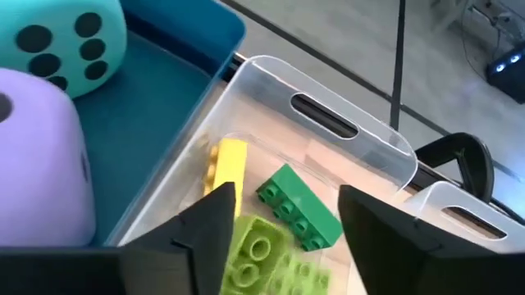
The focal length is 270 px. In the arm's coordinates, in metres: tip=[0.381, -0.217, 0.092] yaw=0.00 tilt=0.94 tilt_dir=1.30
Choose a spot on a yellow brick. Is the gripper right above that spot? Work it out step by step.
Yellow brick: pixel (223, 160)
Spot straight below the gripper: (243, 229)
Error right in the image ~ -0.016 m
Error up in the image ~ 0.045 m
Image right, in the arm's axes = (cos(yaw), sin(yaw)) = (cos(0.00), sin(0.00)) = (1.000, 0.000)
Image up, in the arm's axes = (-sin(yaw), cos(yaw)) = (0.000, 1.000)
Move = error right * image right + error up * image up = -0.016 * (1.000, 0.000) + 0.045 * (0.000, 1.000) = (-0.016, 0.045) m
New position = tip + move = (0.381, -0.217) + (-0.016, 0.045) = (0.365, -0.172) m
Length of the move = sqrt((-0.016)**2 + 0.045**2) = 0.048 m
Lined up (within 0.02 m)? 0.048 >= 0.02, so no
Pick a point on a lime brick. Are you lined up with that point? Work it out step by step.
Lime brick: pixel (262, 251)
Spot straight below the gripper: (243, 229)
Error right in the image ~ 0.013 m
Error up in the image ~ -0.011 m
Image right, in the arm's axes = (cos(yaw), sin(yaw)) = (cos(0.00), sin(0.00)) = (1.000, 0.000)
Image up, in the arm's axes = (-sin(yaw), cos(yaw)) = (0.000, 1.000)
Move = error right * image right + error up * image up = 0.013 * (1.000, 0.000) + (-0.011) * (0.000, 1.000) = (0.013, -0.011) m
New position = tip + move = (0.381, -0.217) + (0.013, -0.011) = (0.394, -0.228) m
Length of the move = sqrt(0.013**2 + (-0.011)**2) = 0.017 m
Lined up (within 0.02 m)? 0.017 < 0.02, so yes
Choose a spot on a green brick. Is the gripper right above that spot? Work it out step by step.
Green brick: pixel (299, 204)
Spot straight below the gripper: (243, 229)
Error right in the image ~ 0.042 m
Error up in the image ~ 0.022 m
Image right, in the arm's axes = (cos(yaw), sin(yaw)) = (cos(0.00), sin(0.00)) = (1.000, 0.000)
Image up, in the arm's axes = (-sin(yaw), cos(yaw)) = (0.000, 1.000)
Move = error right * image right + error up * image up = 0.042 * (1.000, 0.000) + 0.022 * (0.000, 1.000) = (0.042, 0.022) m
New position = tip + move = (0.381, -0.217) + (0.042, 0.022) = (0.423, -0.195) m
Length of the move = sqrt(0.042**2 + 0.022**2) = 0.047 m
Lined up (within 0.02 m)? 0.047 >= 0.02, so no
